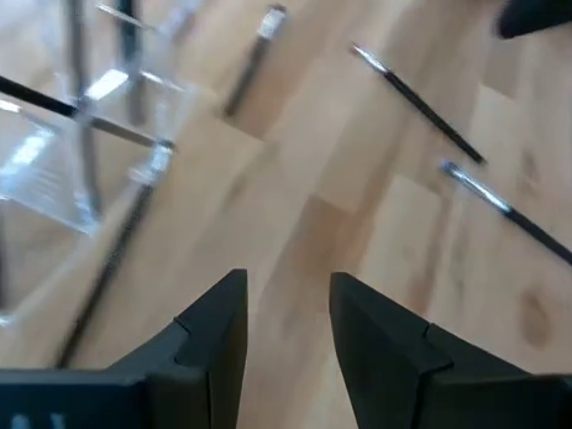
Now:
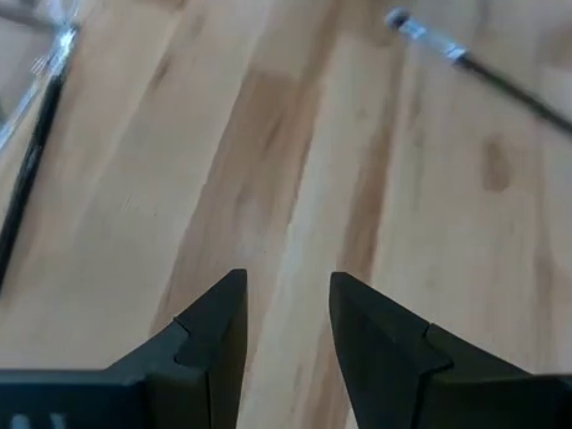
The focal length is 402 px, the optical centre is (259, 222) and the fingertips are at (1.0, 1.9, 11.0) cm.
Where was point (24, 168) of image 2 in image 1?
[105, 261]
